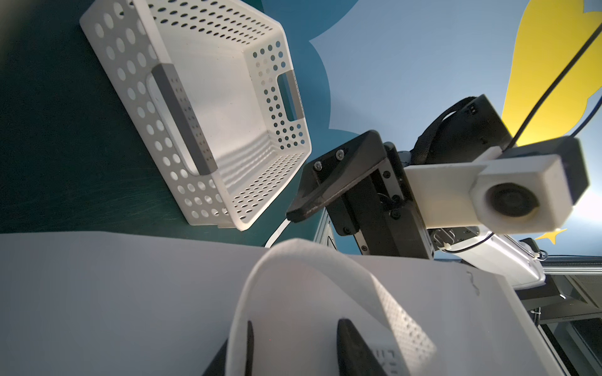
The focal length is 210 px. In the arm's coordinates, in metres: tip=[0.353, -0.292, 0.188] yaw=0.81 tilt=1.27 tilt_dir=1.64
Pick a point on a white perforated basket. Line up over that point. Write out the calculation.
White perforated basket: at (273, 130)
Spot straight below the gripper: (260, 316)
Error right in the picture ≈ 0.220 m
Error up in the picture ≈ 0.278 m
Picture right, in the arm's axes = (cos(yaw), sin(yaw)) = (cos(0.81), sin(0.81)) = (0.689, 0.724)
Picture up, in the arm's axes = (-sin(yaw), cos(yaw)) = (-0.724, 0.689)
Move = error right * picture right + error up * picture up = 0.220 * (0.689, 0.724) + 0.278 * (-0.724, 0.689) = (-0.050, 0.351) m
New position = tip + move = (0.353, -0.292) + (-0.050, 0.351) = (0.303, 0.059) m
Length of the move = sqrt((-0.050)^2 + 0.351^2) = 0.355 m
Lined up to begin with (within 0.02 m)? 0.355 >= 0.02, so no
